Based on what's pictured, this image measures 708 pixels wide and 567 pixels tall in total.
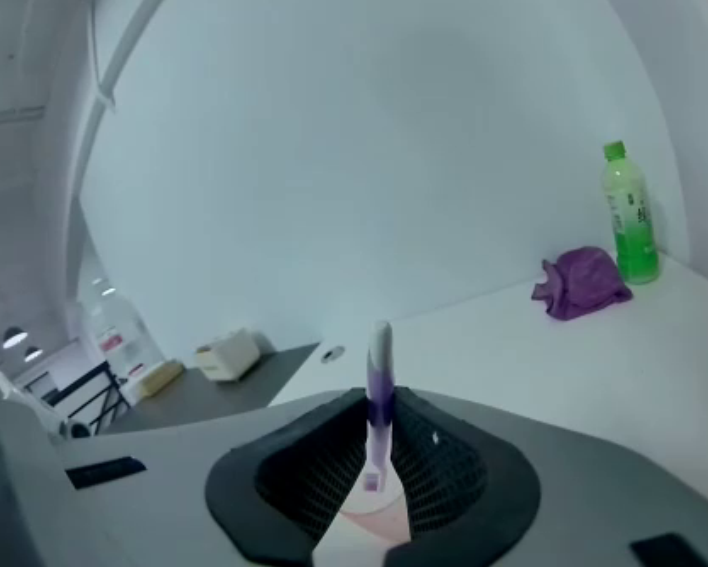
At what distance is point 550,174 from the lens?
33.7 cm

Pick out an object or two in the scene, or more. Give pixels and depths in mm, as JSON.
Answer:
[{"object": "toothbrush", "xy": [379, 392], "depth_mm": 100}]

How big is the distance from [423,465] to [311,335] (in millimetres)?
641

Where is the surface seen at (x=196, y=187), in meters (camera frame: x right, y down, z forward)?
(-0.477, -0.278, 0.674)

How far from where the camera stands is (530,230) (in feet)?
1.276

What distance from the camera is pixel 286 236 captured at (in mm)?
607

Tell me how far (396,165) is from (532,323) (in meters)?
0.359

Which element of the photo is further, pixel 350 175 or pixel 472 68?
pixel 350 175

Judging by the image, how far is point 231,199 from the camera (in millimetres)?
634

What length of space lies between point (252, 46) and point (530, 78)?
0.606m

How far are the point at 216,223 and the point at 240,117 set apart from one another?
0.989ft

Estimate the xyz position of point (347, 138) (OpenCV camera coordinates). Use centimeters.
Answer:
(-1.7, -28.7, 46.0)

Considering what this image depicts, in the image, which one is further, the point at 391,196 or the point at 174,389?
the point at 174,389

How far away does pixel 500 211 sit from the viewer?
401 mm

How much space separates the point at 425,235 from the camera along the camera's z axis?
1.562 ft

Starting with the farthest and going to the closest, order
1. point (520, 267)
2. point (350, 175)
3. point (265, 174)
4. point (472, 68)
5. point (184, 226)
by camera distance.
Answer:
point (184, 226)
point (265, 174)
point (350, 175)
point (520, 267)
point (472, 68)

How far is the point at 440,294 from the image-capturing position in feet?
1.677

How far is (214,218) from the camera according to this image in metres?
0.685
